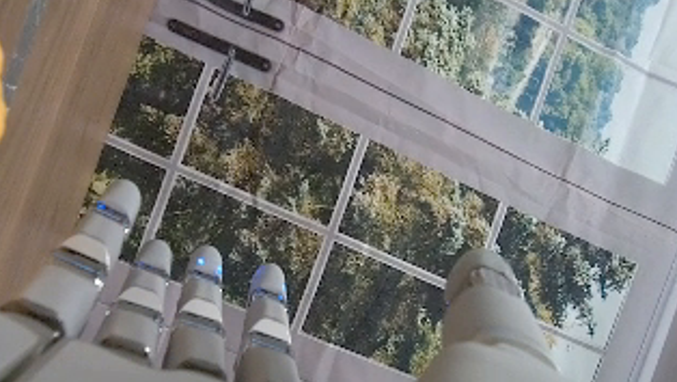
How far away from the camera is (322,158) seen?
579mm

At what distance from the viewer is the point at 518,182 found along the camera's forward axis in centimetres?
64.7

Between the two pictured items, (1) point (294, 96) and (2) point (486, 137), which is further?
(2) point (486, 137)

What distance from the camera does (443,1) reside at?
63.6 cm

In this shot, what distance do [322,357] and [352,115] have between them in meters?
0.270

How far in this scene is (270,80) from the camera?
571 mm

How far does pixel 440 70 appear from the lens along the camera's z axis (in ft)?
2.061

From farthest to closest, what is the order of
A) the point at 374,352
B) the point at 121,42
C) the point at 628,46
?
the point at 628,46
the point at 374,352
the point at 121,42

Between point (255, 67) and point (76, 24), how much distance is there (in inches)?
9.48

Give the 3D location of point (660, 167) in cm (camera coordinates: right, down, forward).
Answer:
(41.0, -2.2, 69.5)

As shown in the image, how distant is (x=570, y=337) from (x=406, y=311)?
22.5 centimetres

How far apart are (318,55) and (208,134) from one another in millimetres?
156

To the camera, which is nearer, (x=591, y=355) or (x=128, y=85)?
(x=128, y=85)

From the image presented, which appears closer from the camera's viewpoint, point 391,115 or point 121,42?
point 121,42

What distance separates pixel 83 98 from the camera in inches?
16.00

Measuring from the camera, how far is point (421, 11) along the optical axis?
0.628 m

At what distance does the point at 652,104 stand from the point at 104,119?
0.678 m

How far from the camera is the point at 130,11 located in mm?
469

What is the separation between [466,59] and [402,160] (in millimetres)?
142

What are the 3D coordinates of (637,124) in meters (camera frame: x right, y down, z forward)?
(0.376, -0.073, 0.691)

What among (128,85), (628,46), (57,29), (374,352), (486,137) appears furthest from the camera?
(628,46)

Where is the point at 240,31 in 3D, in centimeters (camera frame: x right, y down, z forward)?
(-11.7, -16.7, 56.8)

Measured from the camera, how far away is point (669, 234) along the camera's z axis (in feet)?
2.267
